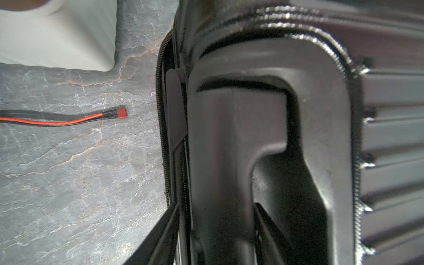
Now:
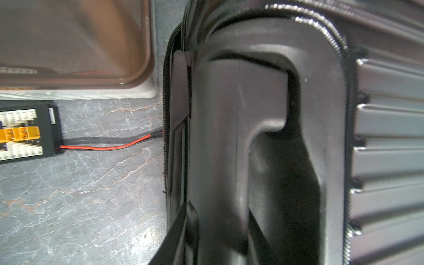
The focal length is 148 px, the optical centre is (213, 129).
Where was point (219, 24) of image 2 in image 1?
moved
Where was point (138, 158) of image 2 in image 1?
[85, 140]
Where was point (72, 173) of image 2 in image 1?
[0, 150]
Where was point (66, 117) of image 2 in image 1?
[1, 85]
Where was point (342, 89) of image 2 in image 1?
moved
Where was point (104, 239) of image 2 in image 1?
[30, 236]
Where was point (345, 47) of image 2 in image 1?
moved
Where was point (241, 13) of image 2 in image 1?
moved
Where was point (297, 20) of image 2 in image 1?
moved
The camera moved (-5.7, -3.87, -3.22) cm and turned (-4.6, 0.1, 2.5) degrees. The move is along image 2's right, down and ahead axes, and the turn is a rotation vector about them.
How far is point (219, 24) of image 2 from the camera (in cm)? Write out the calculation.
In image 1: it moved, so can't triangulate
Depth by eye: about 6.8 cm
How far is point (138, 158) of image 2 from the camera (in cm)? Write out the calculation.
In image 1: (85, 140)
Lens distortion: small
With the camera's turn undone = (85, 140) rotated by (4.6, -0.1, -2.5) degrees = (85, 134)
Shift in x = 85 - 138 = -53 px
Pixels from centre = 85 - 213 = -128 px
Depth = (focal length * move right - pixels from centre * move ahead) / shift = (148 * (-5.7) - (-128) * (-3.22)) / (-53) = (-843.6 - 412.16) / (-53) = -1255.76 / (-53) = 23.7 cm
